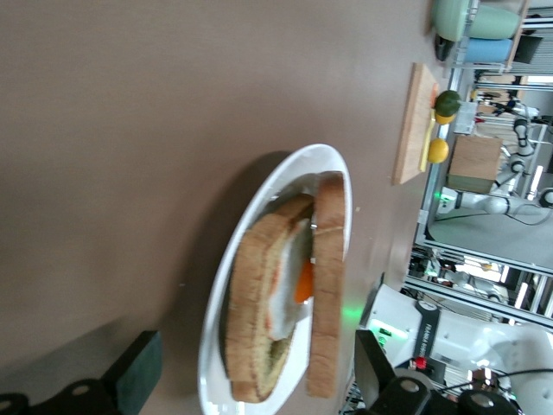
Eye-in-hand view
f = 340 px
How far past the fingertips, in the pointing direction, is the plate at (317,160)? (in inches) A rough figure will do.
4
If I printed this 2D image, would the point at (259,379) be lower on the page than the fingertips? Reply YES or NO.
YES
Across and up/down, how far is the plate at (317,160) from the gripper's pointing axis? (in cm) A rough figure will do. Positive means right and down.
(+4, -9)
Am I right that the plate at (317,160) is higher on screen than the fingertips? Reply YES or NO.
YES
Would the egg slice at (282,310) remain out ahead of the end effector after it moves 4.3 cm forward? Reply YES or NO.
YES
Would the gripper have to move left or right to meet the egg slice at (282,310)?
right
